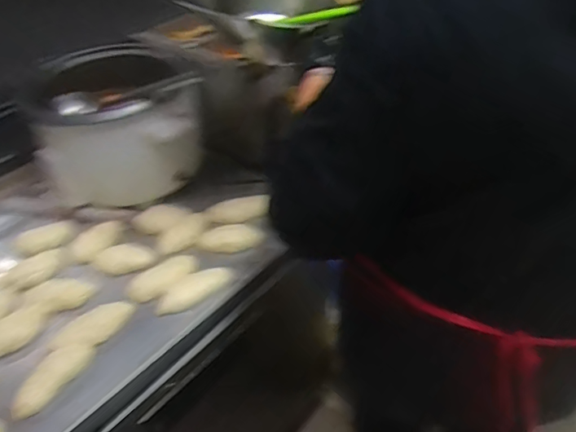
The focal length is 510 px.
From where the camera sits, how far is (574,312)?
1.921ft

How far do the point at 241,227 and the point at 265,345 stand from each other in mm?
244

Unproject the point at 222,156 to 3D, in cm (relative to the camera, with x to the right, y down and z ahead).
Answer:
(-14.0, -12.8, 109.4)

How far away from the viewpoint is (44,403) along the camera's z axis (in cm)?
73.9

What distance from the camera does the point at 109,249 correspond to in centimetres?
97.5

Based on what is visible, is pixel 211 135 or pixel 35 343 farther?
pixel 211 135

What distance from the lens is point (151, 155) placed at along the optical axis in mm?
1019

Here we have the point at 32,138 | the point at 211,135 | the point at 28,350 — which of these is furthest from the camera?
the point at 211,135

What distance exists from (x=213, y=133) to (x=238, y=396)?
0.54 meters

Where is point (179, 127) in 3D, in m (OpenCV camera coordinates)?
(-0.211, -0.173, 0.998)

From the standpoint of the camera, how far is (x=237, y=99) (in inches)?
40.00

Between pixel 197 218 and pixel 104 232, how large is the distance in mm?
185

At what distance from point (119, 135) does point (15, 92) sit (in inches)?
8.23

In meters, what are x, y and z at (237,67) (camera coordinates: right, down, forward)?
(-0.095, -0.279, 0.957)

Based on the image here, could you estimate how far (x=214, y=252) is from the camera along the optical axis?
92.3 centimetres

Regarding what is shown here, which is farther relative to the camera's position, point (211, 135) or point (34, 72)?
point (211, 135)

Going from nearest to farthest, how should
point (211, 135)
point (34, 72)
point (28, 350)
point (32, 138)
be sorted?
point (34, 72), point (28, 350), point (32, 138), point (211, 135)

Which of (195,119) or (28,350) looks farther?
(195,119)

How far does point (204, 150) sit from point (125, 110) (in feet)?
0.71

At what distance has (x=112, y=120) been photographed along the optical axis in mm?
905

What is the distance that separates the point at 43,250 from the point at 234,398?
47.7cm

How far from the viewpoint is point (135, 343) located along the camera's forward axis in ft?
2.67

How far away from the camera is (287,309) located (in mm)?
1028
